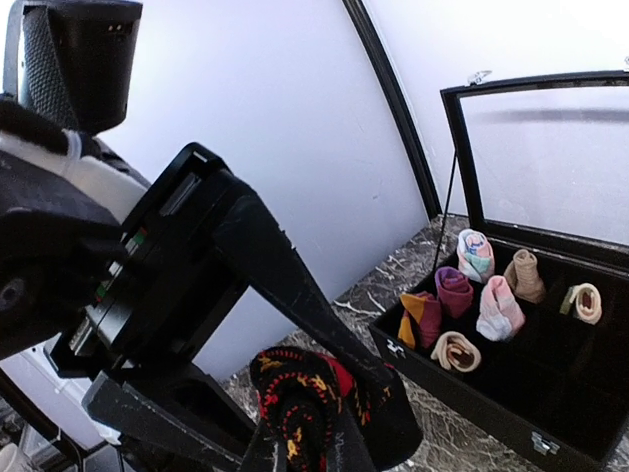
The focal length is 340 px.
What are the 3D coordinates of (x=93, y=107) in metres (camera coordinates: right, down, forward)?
(-0.092, -0.054, 0.115)

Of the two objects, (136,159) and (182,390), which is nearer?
(182,390)

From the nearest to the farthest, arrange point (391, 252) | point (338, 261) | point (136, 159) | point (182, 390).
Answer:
point (182, 390) → point (136, 159) → point (338, 261) → point (391, 252)

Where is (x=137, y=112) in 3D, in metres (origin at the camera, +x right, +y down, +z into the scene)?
(-0.301, -0.212, 0.505)

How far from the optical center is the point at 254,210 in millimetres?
103

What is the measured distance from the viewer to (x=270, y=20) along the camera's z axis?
23.30 inches

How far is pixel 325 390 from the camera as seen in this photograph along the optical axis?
0.087 m

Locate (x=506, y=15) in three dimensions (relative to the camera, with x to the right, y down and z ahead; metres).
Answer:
(0.320, -0.364, 0.425)

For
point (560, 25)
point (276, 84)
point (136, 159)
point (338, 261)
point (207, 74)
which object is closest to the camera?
point (560, 25)

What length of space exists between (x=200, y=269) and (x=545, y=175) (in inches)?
24.67

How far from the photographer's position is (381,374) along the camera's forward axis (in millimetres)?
104

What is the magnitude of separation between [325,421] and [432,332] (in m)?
0.400

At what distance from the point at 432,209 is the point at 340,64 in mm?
427

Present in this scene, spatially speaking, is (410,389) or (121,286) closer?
(121,286)

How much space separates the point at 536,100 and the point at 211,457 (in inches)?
24.78

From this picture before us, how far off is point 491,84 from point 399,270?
1.358ft

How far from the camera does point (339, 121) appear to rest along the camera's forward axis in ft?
2.319

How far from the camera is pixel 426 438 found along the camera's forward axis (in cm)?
34.8

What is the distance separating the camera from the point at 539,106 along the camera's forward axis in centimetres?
46.6

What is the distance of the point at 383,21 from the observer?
2.120 ft

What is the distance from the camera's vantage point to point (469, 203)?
1.694 feet

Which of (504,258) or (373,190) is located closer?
(504,258)

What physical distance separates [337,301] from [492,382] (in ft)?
1.289
